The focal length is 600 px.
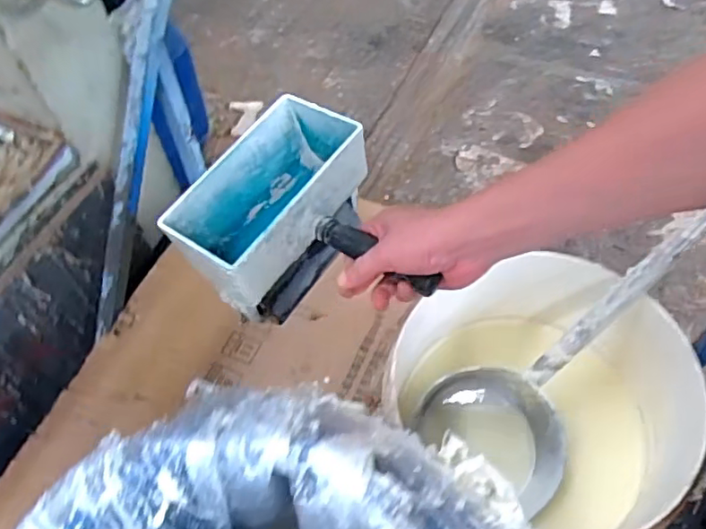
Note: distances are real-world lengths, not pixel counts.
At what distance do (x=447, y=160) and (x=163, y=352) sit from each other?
0.915m

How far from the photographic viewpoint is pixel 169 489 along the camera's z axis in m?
0.403

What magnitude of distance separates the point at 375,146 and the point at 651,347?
104.3 centimetres

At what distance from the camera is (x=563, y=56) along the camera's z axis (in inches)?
69.60

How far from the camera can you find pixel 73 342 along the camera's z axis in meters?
1.098

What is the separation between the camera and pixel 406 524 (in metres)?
0.376

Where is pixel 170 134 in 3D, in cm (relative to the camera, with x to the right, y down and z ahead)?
(-33.5, -23.8, 110.1)

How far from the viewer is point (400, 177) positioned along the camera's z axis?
5.220ft

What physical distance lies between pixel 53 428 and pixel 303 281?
0.609 m

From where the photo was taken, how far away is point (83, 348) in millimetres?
1114

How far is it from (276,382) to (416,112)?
960 millimetres

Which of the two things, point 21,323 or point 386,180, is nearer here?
point 21,323

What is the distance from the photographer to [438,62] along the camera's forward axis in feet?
5.786

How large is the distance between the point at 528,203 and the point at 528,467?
55.1 cm

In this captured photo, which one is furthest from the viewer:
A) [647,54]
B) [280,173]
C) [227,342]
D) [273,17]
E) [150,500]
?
[273,17]

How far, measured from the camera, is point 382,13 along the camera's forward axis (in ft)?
6.345

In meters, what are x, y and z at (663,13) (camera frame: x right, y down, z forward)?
(0.942, -0.762, 1.812)

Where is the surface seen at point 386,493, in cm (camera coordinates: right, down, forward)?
(2.2, 14.9, 39.0)

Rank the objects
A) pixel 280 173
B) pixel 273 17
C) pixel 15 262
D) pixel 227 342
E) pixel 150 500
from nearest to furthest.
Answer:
pixel 150 500 < pixel 280 173 < pixel 15 262 < pixel 227 342 < pixel 273 17

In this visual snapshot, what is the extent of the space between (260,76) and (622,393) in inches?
57.81

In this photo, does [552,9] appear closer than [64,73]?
No

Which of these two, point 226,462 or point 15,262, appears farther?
point 15,262

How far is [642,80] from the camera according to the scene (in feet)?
5.636
